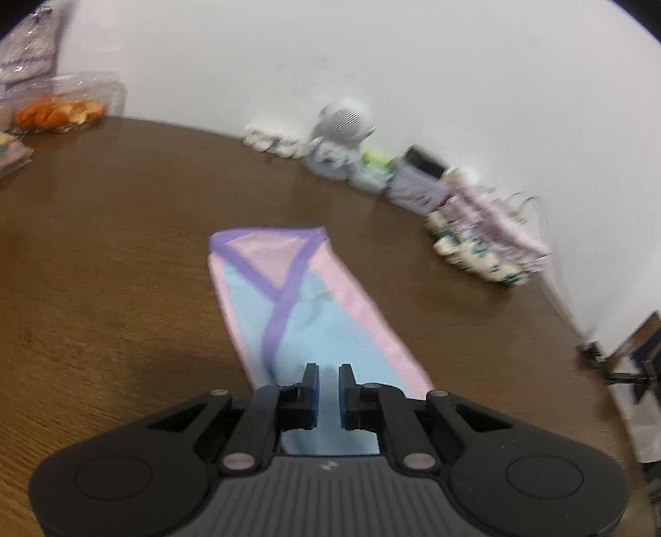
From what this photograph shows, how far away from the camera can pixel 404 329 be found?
263 millimetres

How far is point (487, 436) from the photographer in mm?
63

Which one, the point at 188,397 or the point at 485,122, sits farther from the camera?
the point at 485,122

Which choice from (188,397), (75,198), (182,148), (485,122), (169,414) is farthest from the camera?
(485,122)

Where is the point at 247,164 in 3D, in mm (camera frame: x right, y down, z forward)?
(-116, -191, 390)

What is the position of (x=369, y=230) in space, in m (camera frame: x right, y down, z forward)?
(0.049, -0.087, 0.374)

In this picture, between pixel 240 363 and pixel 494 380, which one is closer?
pixel 240 363

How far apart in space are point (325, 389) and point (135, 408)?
0.11 meters

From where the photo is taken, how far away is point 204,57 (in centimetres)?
35.9

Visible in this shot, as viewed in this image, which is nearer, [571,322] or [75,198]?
[75,198]

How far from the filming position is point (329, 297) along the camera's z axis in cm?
24.5

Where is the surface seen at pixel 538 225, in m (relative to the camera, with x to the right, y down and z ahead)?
(0.488, -0.176, 0.591)

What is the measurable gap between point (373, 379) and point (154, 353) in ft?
0.46

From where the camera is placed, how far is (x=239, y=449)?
0.06 metres

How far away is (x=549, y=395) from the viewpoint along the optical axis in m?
0.28

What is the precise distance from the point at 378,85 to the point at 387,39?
0.290ft

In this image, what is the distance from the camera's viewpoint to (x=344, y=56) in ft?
1.25

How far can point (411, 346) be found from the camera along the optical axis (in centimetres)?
25.1

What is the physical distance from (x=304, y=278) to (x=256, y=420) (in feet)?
0.59

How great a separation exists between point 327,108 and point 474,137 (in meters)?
0.28

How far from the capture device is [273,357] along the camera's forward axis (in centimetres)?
18.7

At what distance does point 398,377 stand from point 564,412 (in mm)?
252

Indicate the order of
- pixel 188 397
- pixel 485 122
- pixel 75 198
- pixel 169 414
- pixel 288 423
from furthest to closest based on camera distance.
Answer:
1. pixel 485 122
2. pixel 75 198
3. pixel 188 397
4. pixel 288 423
5. pixel 169 414
